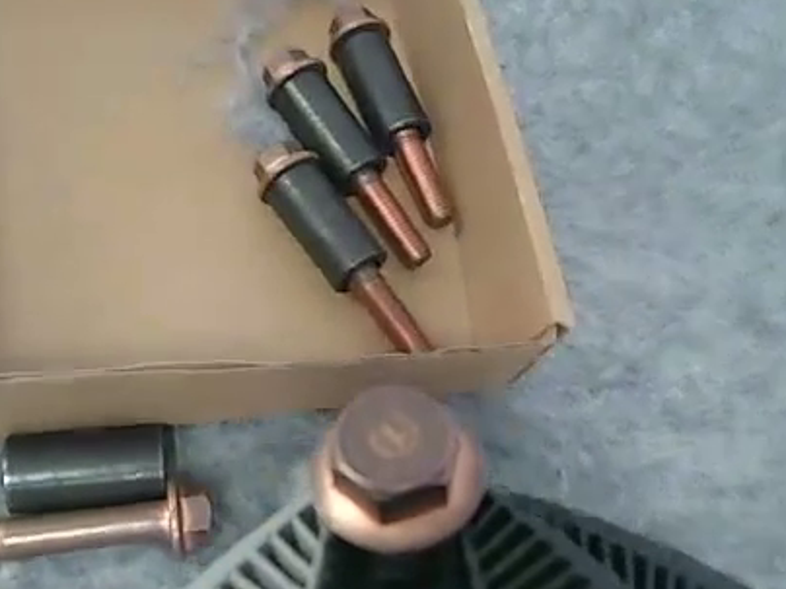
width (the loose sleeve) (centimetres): 2
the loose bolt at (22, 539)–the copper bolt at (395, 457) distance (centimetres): 13
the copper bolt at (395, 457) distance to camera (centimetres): 11
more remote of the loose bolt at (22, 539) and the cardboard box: cardboard box
